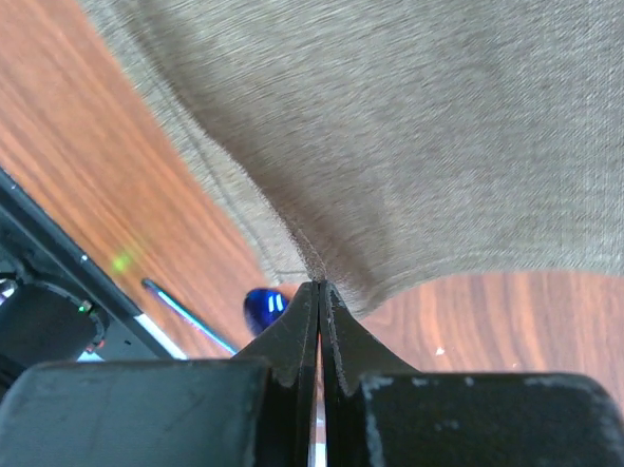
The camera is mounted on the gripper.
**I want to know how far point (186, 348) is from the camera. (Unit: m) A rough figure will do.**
Relative to the camera, point (186, 348) sits at a depth of 0.34 m.

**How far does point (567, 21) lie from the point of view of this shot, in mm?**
Point (567, 21) is at a depth of 122 mm.

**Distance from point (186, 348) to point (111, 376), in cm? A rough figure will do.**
The distance of point (111, 376) from point (186, 348) is about 33 cm.

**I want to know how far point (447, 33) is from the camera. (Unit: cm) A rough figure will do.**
The z-distance from the camera to point (447, 33) is 13 cm.

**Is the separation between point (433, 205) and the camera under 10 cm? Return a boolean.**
False

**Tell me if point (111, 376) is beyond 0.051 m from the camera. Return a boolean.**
False

